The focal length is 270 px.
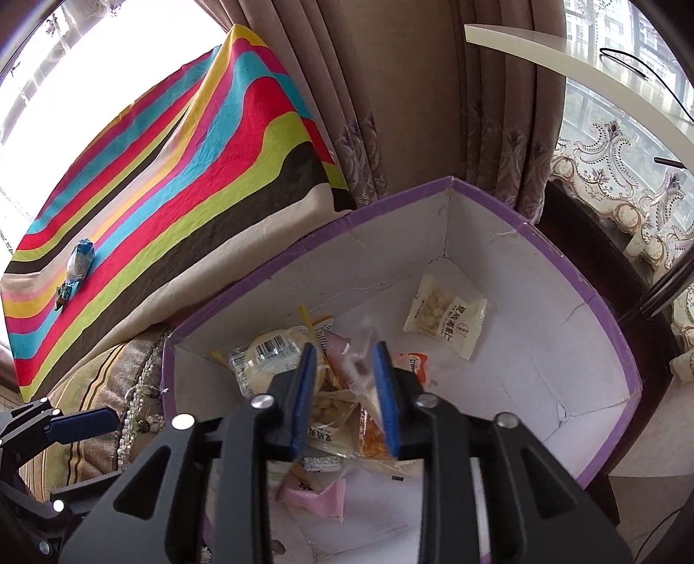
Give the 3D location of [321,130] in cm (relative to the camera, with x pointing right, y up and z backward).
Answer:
(-5.3, 33.2, -50.3)

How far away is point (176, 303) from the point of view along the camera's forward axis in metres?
0.19

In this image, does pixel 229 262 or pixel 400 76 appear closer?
pixel 229 262

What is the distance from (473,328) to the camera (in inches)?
9.45

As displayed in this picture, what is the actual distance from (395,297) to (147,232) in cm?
30.9

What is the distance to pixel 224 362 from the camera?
9.13 inches

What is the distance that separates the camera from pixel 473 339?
0.24m

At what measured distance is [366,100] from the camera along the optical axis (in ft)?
1.65

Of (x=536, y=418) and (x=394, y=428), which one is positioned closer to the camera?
(x=394, y=428)

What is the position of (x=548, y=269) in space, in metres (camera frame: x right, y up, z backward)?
(0.155, 0.012, -0.162)

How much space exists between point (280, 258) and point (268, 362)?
0.275 feet

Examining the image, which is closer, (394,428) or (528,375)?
(394,428)

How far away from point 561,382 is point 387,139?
659 mm

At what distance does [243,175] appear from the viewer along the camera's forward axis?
0.24 metres

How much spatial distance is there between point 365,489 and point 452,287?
8.87 inches

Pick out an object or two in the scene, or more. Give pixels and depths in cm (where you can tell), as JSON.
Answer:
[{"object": "blue-ended packet", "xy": [80, 263]}, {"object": "pale clear-wrapped packet", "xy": [362, 369]}, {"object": "pink wrapper", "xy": [315, 495], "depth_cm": 17.3}, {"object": "white nut packet", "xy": [445, 317], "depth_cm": 24.9}, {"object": "striped tabletop", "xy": [182, 174], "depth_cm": 30.2}]

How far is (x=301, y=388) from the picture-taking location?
0.286 feet

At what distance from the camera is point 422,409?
0.244 feet
